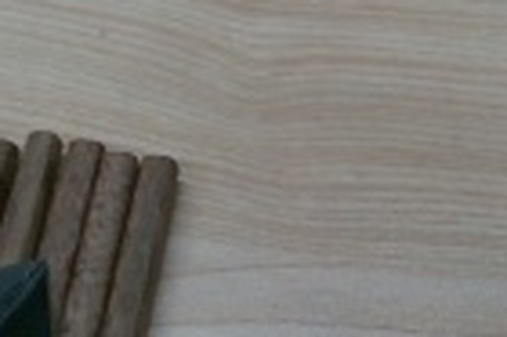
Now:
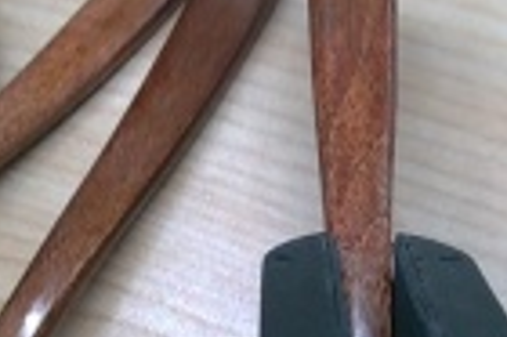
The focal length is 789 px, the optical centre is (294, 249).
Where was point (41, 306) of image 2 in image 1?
out of view
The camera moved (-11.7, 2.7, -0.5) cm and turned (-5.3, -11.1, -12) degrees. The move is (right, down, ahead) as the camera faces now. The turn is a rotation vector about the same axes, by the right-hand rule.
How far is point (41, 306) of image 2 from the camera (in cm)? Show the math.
Same point in image 1: out of view, so can't triangulate
Depth ~ 12.8 cm
